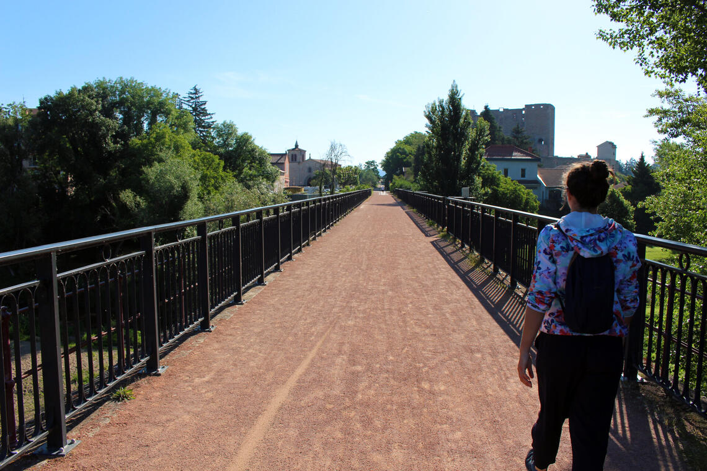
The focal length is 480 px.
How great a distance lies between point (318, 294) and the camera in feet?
22.5

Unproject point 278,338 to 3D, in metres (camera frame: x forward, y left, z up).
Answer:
(4.86, 0.75, -1.04)

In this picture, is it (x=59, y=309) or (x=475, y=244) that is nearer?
(x=59, y=309)

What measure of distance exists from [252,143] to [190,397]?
5909cm

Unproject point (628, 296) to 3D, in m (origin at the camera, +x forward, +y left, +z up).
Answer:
(2.13, -1.21, -0.27)

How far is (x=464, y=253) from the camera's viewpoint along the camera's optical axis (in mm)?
10562

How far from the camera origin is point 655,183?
5400cm

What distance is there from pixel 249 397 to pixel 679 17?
1680 centimetres

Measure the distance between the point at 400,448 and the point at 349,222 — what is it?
1786cm

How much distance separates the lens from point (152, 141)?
4322cm

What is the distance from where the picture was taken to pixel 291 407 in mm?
3322

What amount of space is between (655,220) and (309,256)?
5468cm

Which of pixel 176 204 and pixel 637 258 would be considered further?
pixel 176 204

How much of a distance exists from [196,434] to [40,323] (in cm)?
112

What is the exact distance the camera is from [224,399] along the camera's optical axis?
3471 mm

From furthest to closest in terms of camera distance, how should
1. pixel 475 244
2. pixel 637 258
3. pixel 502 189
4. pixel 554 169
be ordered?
pixel 554 169 > pixel 502 189 > pixel 475 244 > pixel 637 258

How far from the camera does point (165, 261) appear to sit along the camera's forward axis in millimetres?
4227

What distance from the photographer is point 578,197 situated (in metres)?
2.18

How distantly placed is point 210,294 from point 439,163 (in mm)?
31490

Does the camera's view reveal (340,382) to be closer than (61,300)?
No

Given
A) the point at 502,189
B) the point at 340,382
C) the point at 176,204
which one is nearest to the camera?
the point at 340,382

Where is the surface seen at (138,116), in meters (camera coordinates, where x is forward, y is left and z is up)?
(46.22, 20.61, 11.39)

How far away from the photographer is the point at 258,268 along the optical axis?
7.33m
